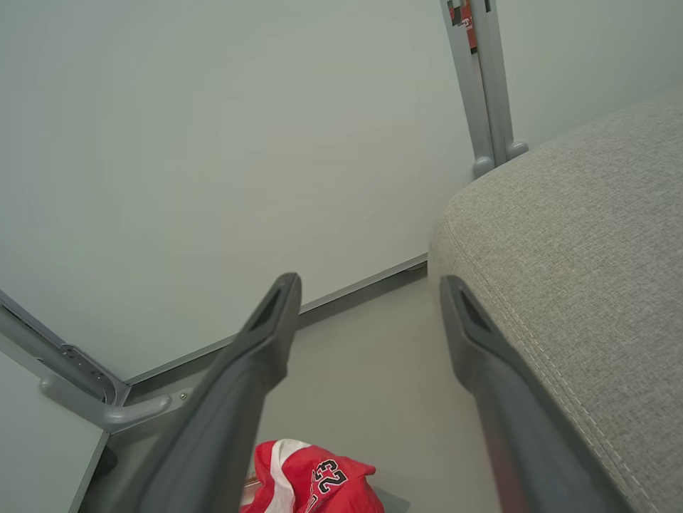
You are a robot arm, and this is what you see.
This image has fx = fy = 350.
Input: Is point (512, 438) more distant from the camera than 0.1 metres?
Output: no
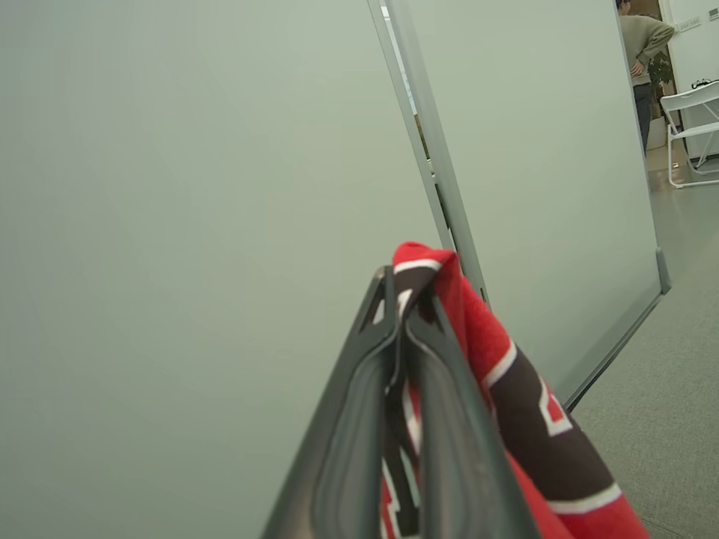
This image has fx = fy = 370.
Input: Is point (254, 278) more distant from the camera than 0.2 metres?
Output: yes
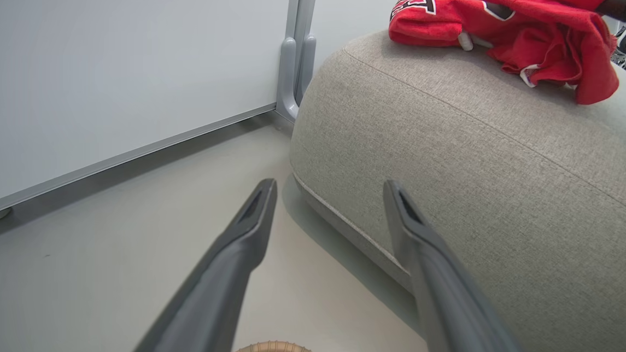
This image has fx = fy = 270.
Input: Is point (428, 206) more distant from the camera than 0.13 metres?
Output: yes
